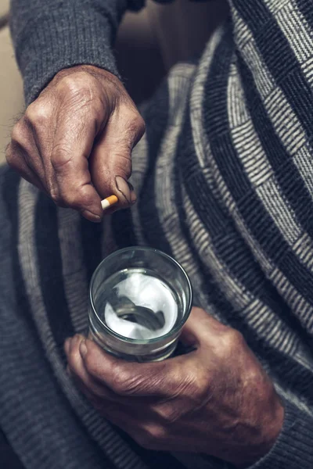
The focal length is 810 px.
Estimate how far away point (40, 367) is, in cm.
70.9
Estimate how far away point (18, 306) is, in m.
0.73
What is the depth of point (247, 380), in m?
0.65
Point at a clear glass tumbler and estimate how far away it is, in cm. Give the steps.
Pixel: (138, 304)
Edge pixels: (132, 360), (145, 248)
Span in the image = sqrt((145 - 132)^2 + (360 - 248)^2) = 113 px
Physical span ≈ 8.3 cm
Depth = focal length * physical span / span in the image = 810 * 8.3 / 113 = 59.5 cm
